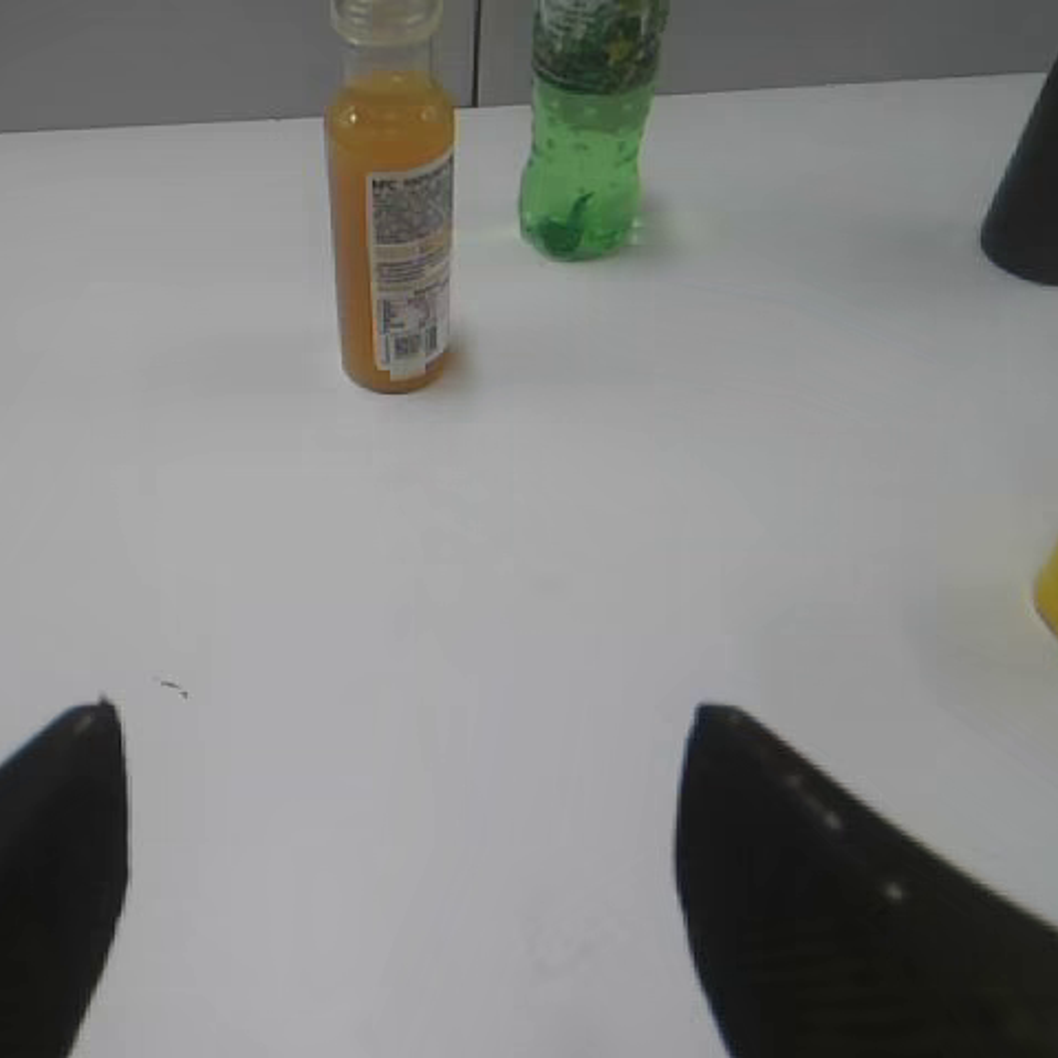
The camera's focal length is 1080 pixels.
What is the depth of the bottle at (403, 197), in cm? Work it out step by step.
Actual size ≈ 5.0 cm
Endpoints: (329, 197), (452, 197)
Size in pixels = 452 - 329 = 123 px
Depth = focal length × actual size / size in pixels = 1080 × 5.0 / 123 = 43.9 cm
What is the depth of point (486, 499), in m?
0.46
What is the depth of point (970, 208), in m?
0.60
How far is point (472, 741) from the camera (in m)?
0.38
